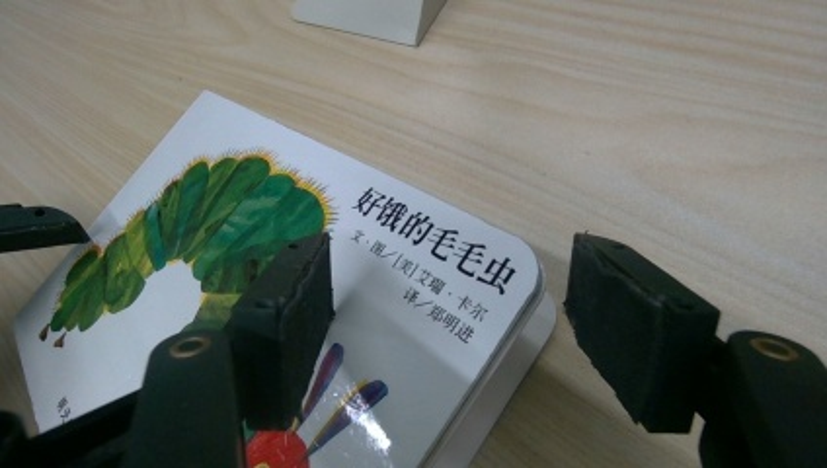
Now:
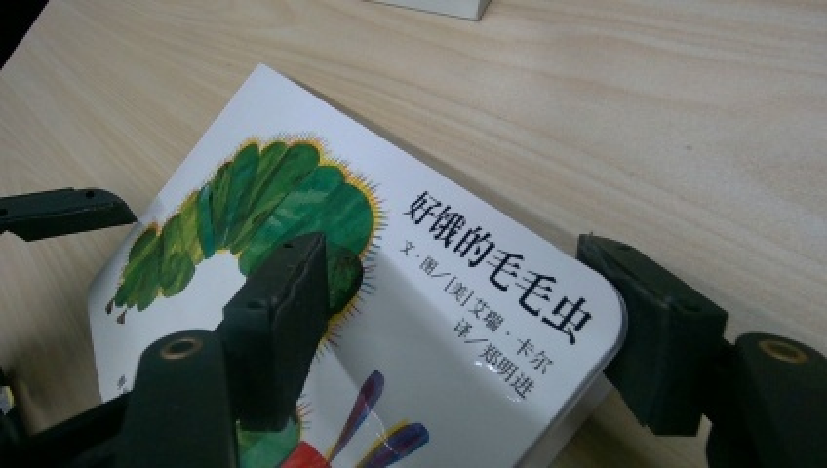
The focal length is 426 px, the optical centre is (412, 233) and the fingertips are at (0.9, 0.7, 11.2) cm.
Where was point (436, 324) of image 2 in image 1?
[387, 296]
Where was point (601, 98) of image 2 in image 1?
[519, 113]
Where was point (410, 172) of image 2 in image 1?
[356, 173]
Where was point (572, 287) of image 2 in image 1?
[499, 250]
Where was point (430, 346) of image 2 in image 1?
[383, 314]
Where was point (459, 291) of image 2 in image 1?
[406, 266]
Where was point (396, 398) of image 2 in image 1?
[356, 363]
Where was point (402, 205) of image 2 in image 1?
[350, 201]
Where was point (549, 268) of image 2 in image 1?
[479, 237]
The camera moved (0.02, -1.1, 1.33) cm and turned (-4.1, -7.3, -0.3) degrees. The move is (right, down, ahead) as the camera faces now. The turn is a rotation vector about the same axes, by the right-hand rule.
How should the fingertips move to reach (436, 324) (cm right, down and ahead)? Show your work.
In image 1: (387, 296)
Lens distortion: small
Without the rotation = (387, 296) rotated by (4.1, 7.3, 0.3) degrees = (441, 265)
Parallax in y = 265 − 324 = -59 px
Pixels from centre = 265 − 233 = 32 px
Depth = (focal length × move down − pixels from centre × move ahead) ÷ parallax = (426 × (-1.1) − 32 × 1.33) ÷ (-59) = (-468.6 − 42.56) ÷ (-59) = -511.16 ÷ (-59) = 8.7 cm
Right of the camera = (x − centre x) × depth ÷ focal length = (436 − 412) × 8.7 ÷ 426 = 0.5 cm
Down from the camera = (y − centre y) × depth ÷ focal length = (324 − 233) × 8.7 ÷ 426 = 1.9 cm
From the fingertips = (right, down, depth) − fingertips = (0.5, 1.9, 8.7) − (0.9, 0.7, 11.2) = (-0.4, 1.2, -2.5) cm
Between the fingers? maybe
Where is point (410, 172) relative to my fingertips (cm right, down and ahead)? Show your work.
In image 1: (356, 173)
Lens distortion: small
Without the rotation = (356, 173) rotated by (4.1, 7.3, 0.3) degrees = (411, 142)
Parallax in y = 142 − 172 = -30 px
Pixels from centre = 142 − 233 = -91 px
Depth = (focal length × move down − pixels from centre × move ahead) ÷ parallax = (426 × (-1.1) − (-91) × 1.33) ÷ (-30) = (-468.6 − (-121.03)) ÷ (-30) = -347.57 ÷ (-30) = 11.6 cm
Right of the camera = (x − centre x) × depth ÷ focal length = (410 − 412) × 11.6 ÷ 426 = -0.1 cm
Down from the camera = (y − centre y) × depth ÷ focal length = (172 − 233) × 11.6 ÷ 426 = -1.7 cm
From the fingertips = (right, down, depth) − fingertips = (-0.1, -1.7, 11.6) − (0.9, 0.7, 11.2) = (-1.0, -2.4, 0.4) cm
Between the fingers? no
